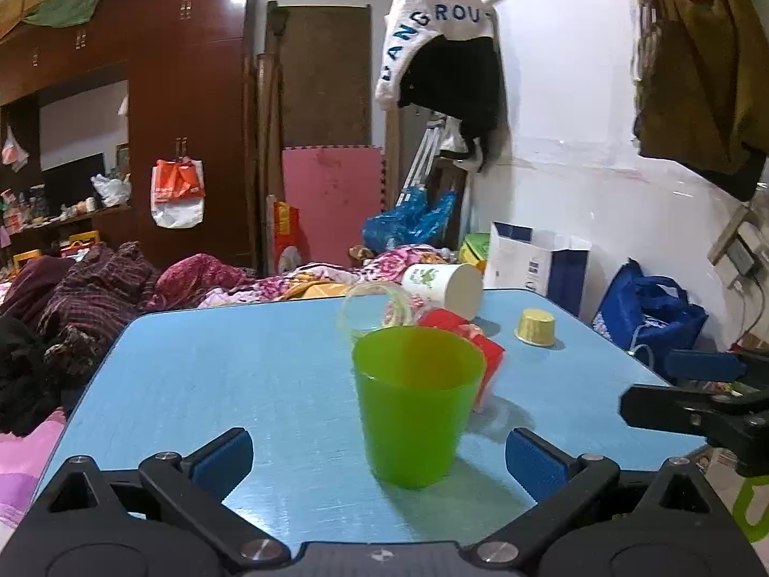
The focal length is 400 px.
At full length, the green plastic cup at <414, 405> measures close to 10.0 cm.
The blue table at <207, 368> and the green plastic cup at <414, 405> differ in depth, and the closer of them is the green plastic cup.
